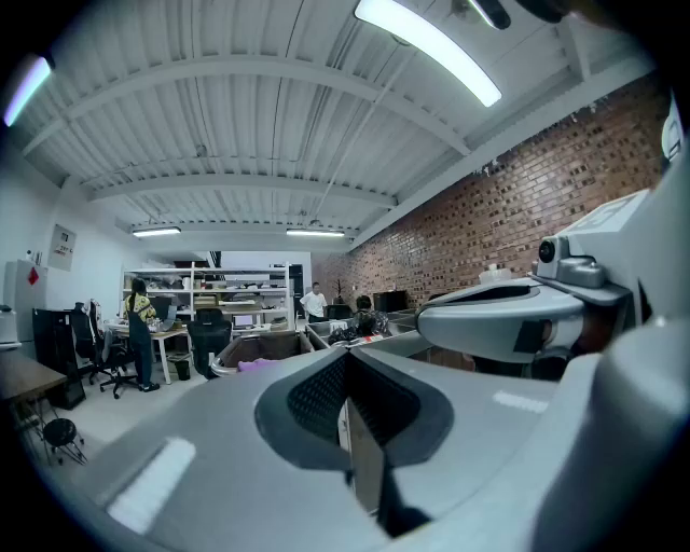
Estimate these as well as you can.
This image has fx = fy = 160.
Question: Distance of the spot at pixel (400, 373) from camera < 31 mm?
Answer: no

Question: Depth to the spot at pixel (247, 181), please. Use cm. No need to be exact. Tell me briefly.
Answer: The distance from the camera to the spot at pixel (247, 181) is 241 cm.

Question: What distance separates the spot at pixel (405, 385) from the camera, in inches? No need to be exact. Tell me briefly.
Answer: From where the picture was taken, the spot at pixel (405, 385) is about 2 in away.

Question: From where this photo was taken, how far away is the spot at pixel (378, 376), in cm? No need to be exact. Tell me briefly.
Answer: From the viewpoint of this photo, the spot at pixel (378, 376) is 7 cm away.

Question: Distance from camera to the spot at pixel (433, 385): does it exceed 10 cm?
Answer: no

